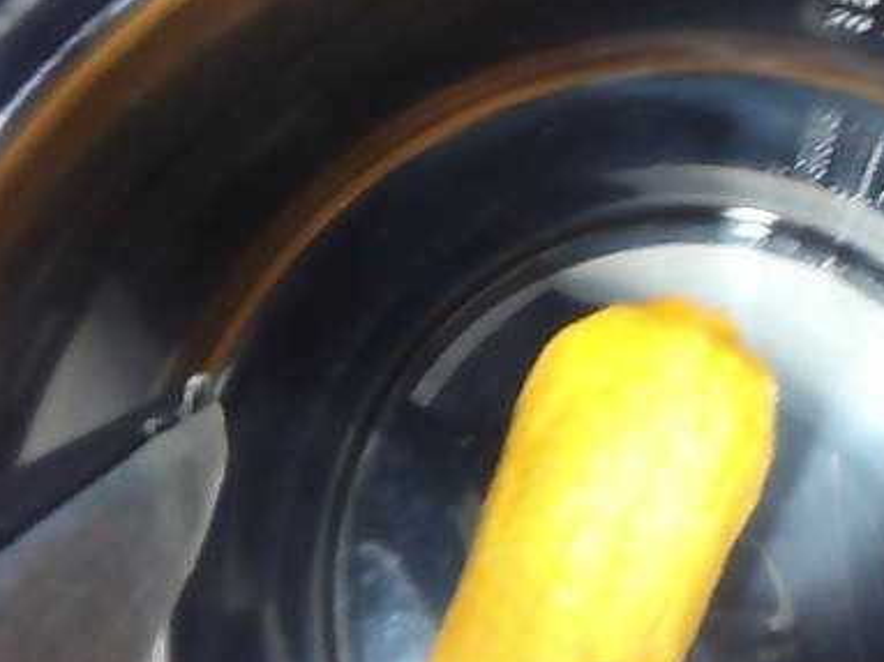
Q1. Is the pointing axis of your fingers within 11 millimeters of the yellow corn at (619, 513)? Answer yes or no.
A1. no

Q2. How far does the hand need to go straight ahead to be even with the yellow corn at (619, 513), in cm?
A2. Roughly 0.8 centimeters ahead of the tips.

